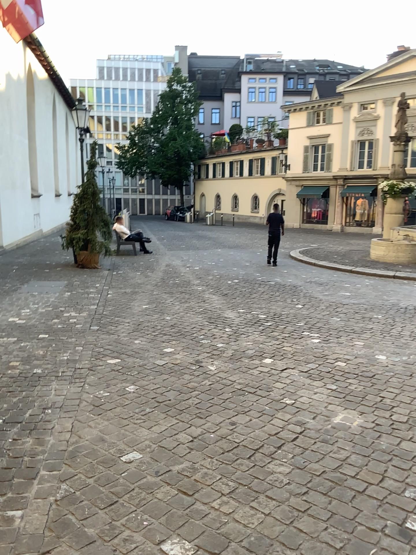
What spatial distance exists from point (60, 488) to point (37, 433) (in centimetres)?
62

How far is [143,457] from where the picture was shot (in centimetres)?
243

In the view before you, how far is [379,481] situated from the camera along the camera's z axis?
2.23m

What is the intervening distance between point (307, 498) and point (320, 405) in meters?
1.10

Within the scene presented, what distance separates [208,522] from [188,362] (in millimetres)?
2163

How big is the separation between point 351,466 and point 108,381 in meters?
1.91

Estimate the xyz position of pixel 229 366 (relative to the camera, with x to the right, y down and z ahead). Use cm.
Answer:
(19, 81, 395)

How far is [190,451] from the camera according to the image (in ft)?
8.22

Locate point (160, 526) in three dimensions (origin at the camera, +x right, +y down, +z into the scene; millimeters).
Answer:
(-191, 1044, 1887)

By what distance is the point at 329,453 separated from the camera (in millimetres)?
2494

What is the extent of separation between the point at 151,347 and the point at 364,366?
6.43 feet

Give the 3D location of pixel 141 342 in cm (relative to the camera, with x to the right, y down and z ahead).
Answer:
(-66, 71, 462)

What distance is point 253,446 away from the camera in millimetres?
2561

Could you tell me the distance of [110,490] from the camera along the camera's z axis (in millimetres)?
2135

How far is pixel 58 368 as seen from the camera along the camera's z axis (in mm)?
3824

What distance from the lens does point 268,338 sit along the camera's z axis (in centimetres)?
481

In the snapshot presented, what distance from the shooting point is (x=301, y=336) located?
4.89 meters
